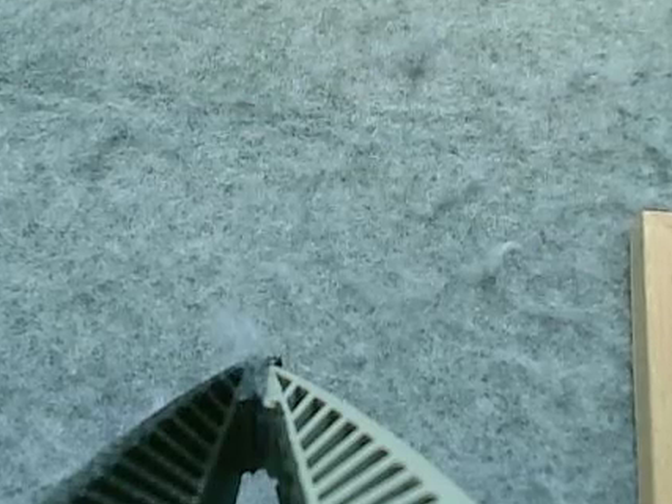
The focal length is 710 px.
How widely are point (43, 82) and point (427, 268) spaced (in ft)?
0.41

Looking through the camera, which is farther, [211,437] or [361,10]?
[361,10]

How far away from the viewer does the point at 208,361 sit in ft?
0.56

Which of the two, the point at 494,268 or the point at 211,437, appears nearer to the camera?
the point at 211,437

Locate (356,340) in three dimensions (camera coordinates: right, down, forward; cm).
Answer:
(0.5, 2.2, 17.1)

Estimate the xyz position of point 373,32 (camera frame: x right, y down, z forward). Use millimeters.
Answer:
(11, -64, 211)

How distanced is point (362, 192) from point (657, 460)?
0.301ft

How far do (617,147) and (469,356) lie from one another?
7.1 centimetres

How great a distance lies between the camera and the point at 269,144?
19.5cm

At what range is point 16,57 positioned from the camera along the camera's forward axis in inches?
8.26

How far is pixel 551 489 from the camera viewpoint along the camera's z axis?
0.515 feet

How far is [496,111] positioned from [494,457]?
0.305 ft

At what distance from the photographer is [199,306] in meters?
0.17

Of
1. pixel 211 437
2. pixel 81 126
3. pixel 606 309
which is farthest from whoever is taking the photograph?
pixel 81 126

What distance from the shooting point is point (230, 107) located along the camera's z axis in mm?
201

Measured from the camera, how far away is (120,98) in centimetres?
20.3

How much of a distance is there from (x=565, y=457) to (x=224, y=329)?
0.08m

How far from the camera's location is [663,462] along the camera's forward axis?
0.496 feet

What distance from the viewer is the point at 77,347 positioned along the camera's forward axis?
0.17 metres

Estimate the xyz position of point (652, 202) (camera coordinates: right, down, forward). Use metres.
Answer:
(0.080, -0.012, 0.186)

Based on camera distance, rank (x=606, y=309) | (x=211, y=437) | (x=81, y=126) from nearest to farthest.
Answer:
(x=211, y=437) < (x=606, y=309) < (x=81, y=126)

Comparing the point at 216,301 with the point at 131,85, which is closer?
the point at 216,301

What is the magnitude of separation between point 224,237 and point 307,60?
60 mm
